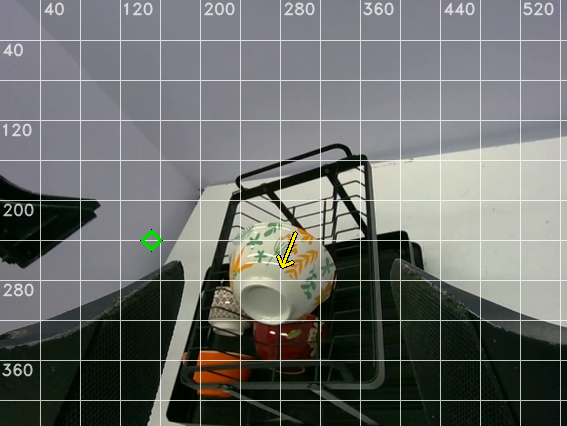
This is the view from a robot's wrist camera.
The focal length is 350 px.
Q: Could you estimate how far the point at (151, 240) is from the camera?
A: Roughly 100.9 cm
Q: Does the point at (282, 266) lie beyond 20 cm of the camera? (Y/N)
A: Y
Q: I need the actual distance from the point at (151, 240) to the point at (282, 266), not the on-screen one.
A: Roughly 79.5 cm
